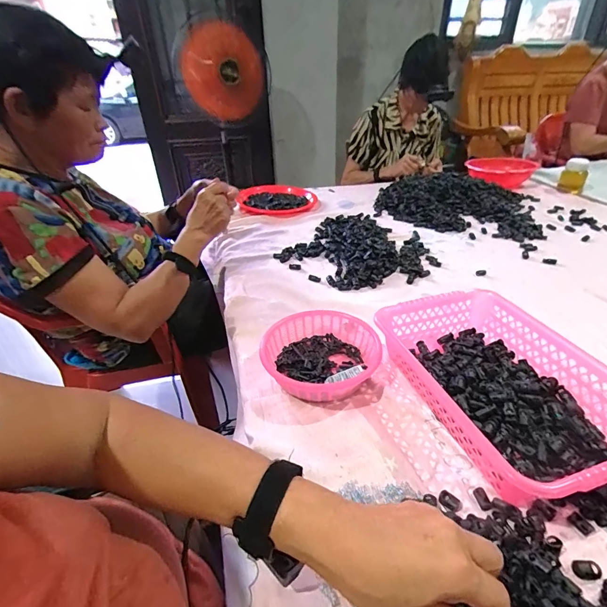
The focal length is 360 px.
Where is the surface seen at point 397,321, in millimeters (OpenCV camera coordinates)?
(145, 28, 547)

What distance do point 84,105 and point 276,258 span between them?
0.45 metres

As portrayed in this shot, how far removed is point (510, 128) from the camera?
223.5 cm

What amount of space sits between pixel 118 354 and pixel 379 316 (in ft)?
1.82

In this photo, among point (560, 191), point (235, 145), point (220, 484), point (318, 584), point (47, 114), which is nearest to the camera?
point (220, 484)

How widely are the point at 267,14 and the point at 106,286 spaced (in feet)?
7.60

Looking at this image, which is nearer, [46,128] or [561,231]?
[46,128]

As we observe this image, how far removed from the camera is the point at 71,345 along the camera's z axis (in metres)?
0.77

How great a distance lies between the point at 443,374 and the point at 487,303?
15.7 cm

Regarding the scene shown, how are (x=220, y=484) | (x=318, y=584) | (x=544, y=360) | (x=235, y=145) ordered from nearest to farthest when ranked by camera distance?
(x=220, y=484) → (x=318, y=584) → (x=544, y=360) → (x=235, y=145)

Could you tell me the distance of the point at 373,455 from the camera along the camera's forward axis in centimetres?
41.3

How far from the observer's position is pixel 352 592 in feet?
0.75

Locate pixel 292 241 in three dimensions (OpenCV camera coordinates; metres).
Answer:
(-0.026, -0.157, 0.924)

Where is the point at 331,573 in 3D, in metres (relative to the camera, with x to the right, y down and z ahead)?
(0.019, 0.180, 0.232)

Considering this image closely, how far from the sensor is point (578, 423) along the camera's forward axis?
0.41 m

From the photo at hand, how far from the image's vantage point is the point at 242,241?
36.97 inches

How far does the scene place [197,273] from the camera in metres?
0.86

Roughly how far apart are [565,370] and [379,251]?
0.45m

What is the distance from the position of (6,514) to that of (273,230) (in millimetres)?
864

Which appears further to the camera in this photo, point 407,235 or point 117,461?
point 407,235

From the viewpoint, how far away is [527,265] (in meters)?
0.81

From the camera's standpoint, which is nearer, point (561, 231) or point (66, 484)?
point (66, 484)

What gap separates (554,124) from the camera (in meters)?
1.72
